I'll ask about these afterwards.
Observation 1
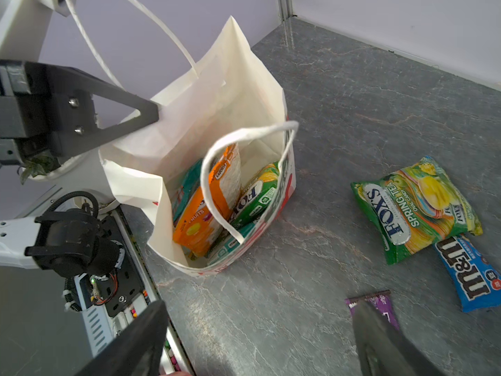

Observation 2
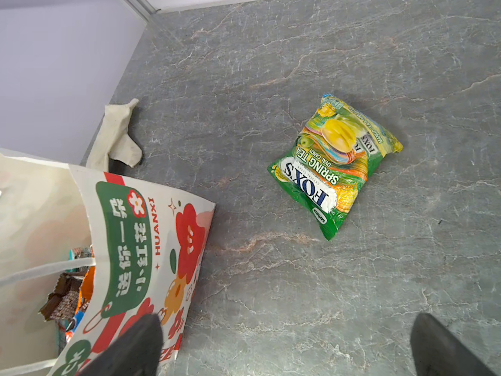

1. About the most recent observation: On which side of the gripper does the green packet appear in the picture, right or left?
right
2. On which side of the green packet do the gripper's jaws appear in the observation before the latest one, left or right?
left
